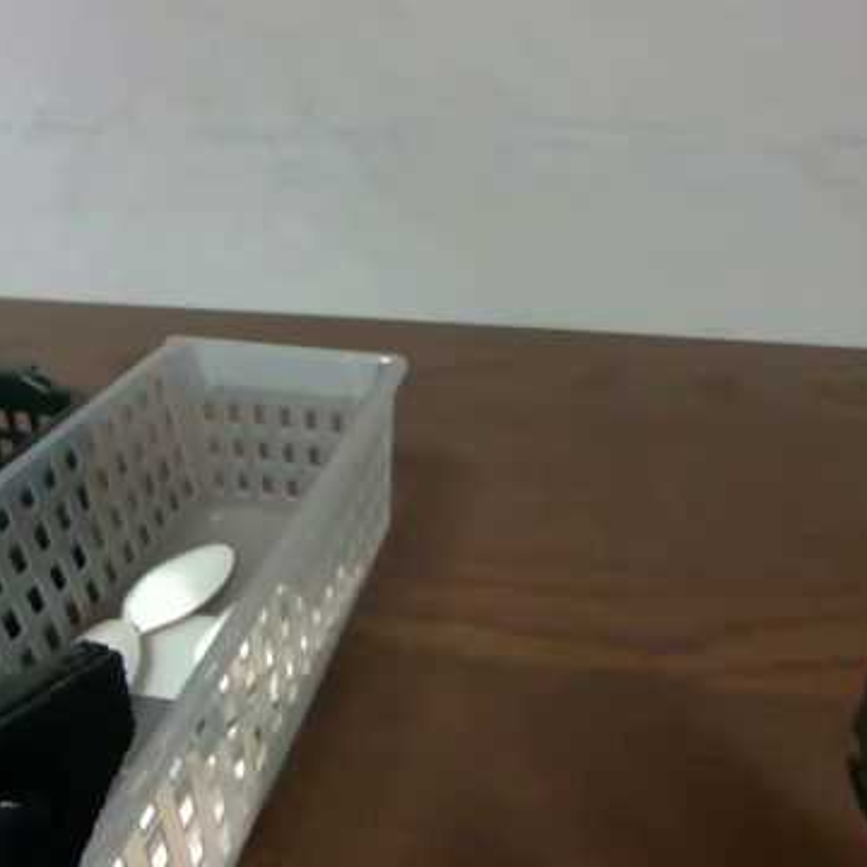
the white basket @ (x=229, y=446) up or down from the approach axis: down
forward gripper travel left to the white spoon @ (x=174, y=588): 0.213 m
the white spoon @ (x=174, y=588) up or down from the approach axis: down
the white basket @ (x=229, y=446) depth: 0.393 m
